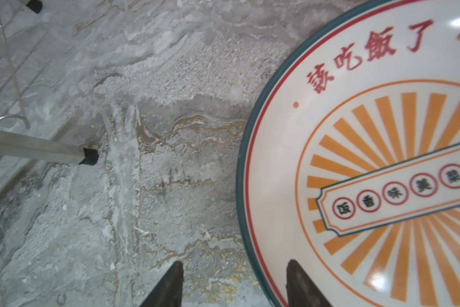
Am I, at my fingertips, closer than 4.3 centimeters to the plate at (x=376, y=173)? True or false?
False.
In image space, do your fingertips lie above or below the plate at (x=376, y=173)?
Below.
